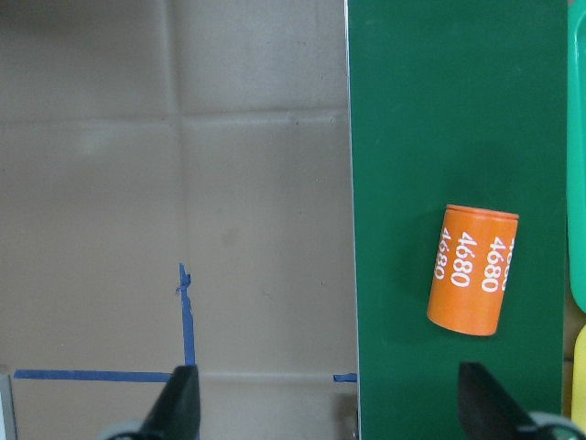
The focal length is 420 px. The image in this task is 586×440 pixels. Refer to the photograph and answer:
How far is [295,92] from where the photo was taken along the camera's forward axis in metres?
0.374

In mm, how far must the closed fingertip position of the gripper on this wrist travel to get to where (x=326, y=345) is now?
243

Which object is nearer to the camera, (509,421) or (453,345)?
(509,421)

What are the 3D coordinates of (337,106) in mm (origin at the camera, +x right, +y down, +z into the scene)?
(34, -97, 371)

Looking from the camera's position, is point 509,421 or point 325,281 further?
point 325,281

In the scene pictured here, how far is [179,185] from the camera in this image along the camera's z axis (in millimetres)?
393

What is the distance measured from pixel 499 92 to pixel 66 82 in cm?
37.2

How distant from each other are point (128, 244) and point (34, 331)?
0.449 ft

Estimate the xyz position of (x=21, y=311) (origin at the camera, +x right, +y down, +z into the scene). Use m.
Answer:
(-0.277, 0.094, 0.421)

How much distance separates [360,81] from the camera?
0.978ft

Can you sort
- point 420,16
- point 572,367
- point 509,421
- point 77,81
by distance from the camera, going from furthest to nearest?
1. point 77,81
2. point 572,367
3. point 420,16
4. point 509,421

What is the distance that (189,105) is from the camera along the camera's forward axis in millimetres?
385

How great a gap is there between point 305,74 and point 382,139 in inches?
4.45

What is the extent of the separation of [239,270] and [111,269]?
12.6cm

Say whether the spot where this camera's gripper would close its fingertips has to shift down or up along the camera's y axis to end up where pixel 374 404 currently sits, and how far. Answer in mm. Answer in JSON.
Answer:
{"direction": "down", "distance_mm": 83}

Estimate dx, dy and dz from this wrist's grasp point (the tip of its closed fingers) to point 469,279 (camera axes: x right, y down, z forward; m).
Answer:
(0.104, -0.019, 0.124)

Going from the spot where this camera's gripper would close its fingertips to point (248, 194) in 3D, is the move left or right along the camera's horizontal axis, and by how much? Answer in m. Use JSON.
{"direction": "left", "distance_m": 0.056}

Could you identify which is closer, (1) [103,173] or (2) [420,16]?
(2) [420,16]

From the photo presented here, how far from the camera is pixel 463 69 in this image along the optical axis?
0.292 m

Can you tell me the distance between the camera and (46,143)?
0.401 meters

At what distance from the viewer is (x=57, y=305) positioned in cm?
41.7

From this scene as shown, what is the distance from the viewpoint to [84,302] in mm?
414

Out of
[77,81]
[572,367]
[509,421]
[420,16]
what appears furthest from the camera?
[77,81]

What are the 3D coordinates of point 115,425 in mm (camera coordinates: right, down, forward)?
(-183, 210, 423)

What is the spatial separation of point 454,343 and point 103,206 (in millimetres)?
331

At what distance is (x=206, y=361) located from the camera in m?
0.408

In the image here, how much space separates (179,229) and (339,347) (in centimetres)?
18.5
